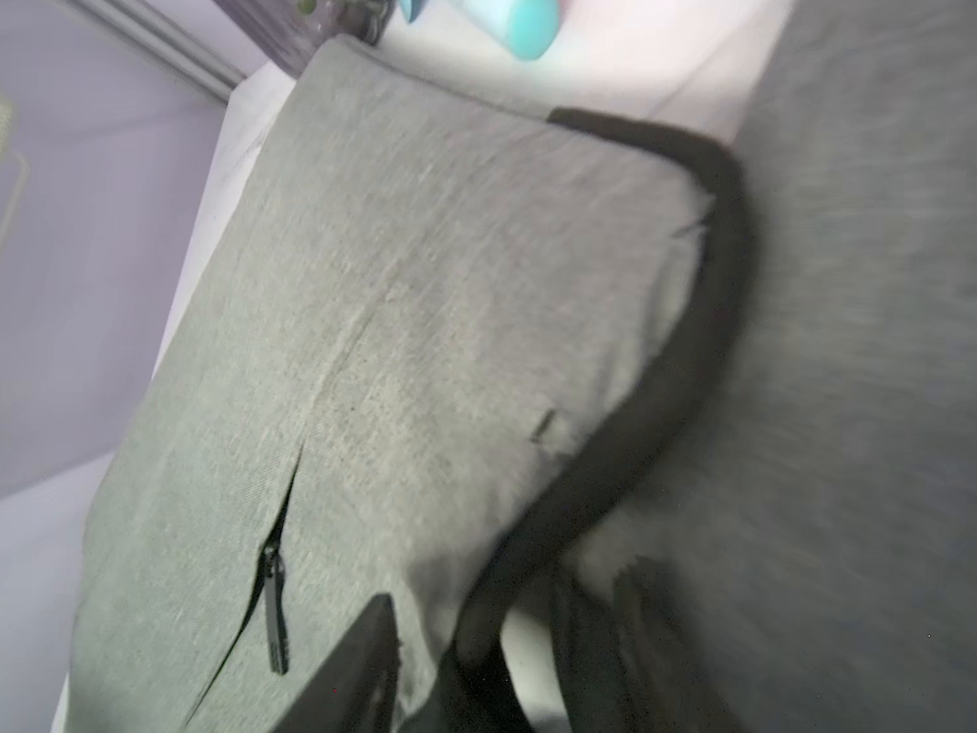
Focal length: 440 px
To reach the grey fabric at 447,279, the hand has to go left.
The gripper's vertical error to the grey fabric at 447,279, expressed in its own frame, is 5.4cm up.
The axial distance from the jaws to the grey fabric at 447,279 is 6.0cm.
